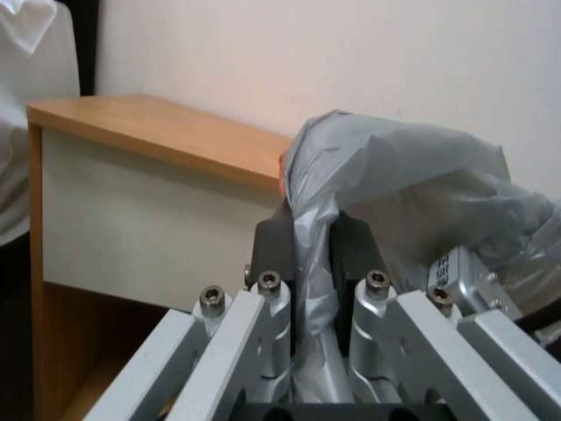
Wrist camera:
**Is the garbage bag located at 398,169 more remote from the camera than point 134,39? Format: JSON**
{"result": false}

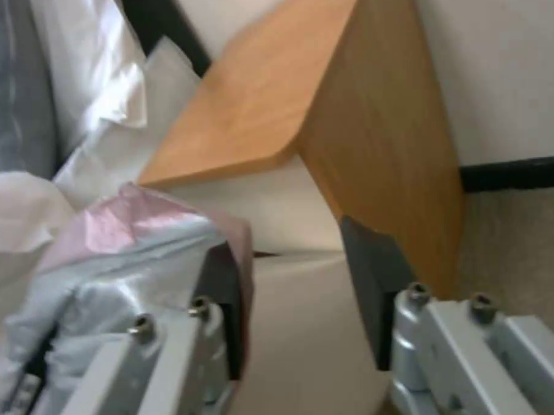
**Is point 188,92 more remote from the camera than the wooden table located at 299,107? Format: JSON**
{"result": true}

